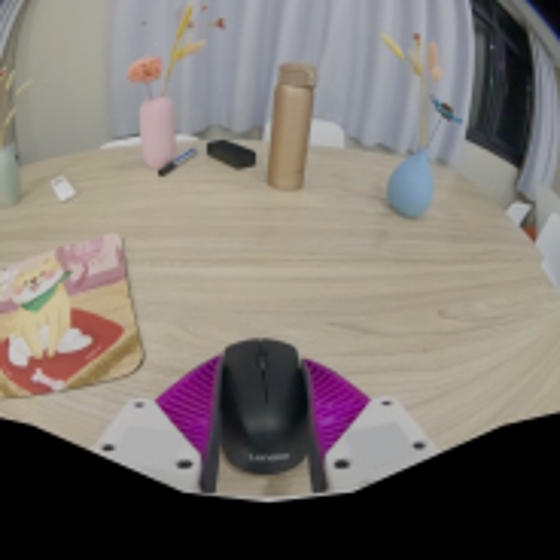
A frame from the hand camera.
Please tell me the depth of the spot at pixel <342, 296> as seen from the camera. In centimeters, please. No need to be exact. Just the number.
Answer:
27
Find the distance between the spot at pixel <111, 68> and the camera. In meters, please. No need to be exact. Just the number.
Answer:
0.60
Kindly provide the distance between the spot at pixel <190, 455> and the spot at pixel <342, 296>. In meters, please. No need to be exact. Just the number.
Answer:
0.23
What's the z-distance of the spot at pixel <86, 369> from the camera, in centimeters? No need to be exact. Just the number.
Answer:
17
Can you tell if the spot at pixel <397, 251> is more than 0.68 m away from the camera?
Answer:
No
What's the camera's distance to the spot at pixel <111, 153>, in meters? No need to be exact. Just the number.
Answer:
0.53
